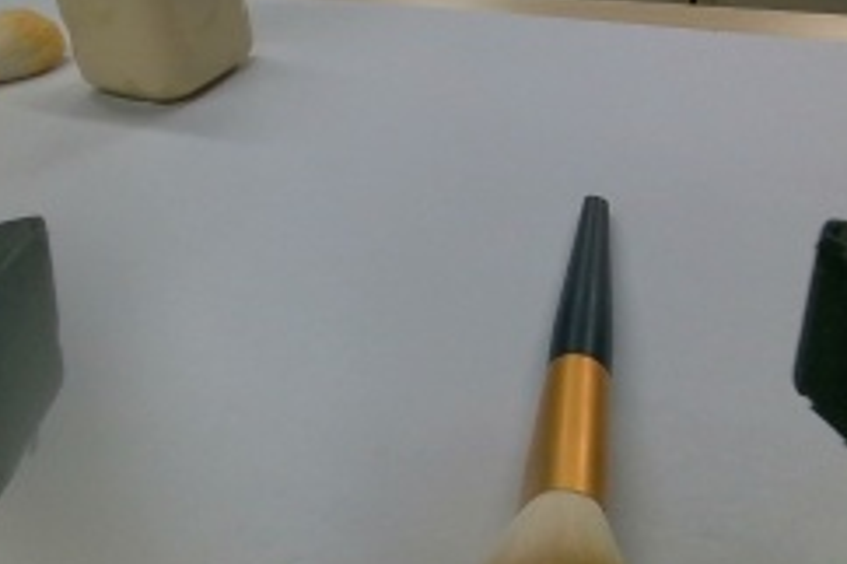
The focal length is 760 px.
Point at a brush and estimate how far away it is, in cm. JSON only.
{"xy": [8, 50], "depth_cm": 45.0}
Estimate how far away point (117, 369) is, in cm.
23.7
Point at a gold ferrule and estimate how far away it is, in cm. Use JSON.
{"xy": [572, 432], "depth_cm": 17.8}
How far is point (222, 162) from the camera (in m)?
0.345
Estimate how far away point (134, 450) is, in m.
0.209
